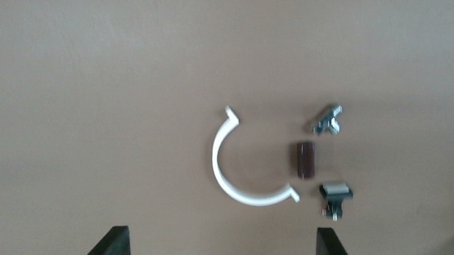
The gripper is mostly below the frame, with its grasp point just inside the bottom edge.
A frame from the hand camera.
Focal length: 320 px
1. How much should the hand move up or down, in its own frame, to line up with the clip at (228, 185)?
Down: 7.3 centimetres.
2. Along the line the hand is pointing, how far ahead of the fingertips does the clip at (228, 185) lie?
Roughly 37.2 centimetres.
